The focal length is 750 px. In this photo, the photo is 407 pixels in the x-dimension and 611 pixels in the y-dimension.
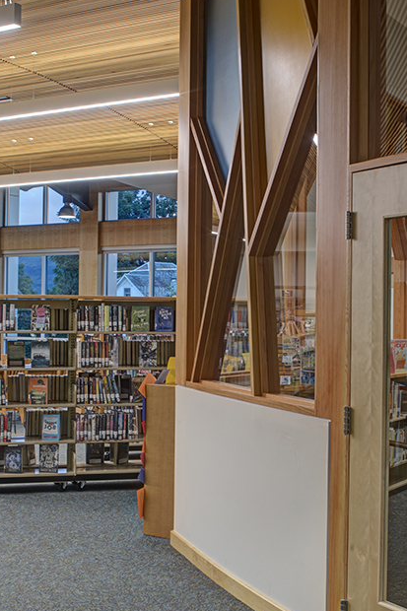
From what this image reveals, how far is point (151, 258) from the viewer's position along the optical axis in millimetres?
15807

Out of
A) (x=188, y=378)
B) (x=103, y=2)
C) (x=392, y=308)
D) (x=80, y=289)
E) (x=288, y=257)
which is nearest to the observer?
(x=392, y=308)

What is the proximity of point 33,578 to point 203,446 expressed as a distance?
1411mm

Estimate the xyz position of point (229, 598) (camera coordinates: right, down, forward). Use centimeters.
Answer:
(16, 180, 468)

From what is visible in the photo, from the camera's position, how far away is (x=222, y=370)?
5377 mm

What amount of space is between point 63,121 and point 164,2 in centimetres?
378

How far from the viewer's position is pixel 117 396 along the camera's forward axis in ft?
25.4

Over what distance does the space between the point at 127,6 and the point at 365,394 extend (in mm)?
5536

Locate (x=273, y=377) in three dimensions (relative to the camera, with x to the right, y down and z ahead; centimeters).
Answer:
(43, 45, 466)

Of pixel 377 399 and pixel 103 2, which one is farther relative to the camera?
pixel 103 2

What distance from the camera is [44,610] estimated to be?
441 centimetres

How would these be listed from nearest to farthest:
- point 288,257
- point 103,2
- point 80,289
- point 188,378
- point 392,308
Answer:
point 392,308 → point 288,257 → point 188,378 → point 103,2 → point 80,289

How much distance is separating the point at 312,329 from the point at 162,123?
7626 millimetres

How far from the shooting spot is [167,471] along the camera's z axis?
5.99m

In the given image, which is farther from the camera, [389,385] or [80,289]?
[80,289]

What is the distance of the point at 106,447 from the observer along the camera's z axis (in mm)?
7907

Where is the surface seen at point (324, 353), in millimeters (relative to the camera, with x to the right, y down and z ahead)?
(651, 256, 4047)

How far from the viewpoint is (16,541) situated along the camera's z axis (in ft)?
18.8

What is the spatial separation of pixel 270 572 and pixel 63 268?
43.3 ft

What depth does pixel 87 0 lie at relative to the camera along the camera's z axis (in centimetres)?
754

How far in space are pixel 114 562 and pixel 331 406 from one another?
2.21m

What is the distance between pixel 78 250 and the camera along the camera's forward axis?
16422 millimetres

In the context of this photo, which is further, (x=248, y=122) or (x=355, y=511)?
(x=248, y=122)
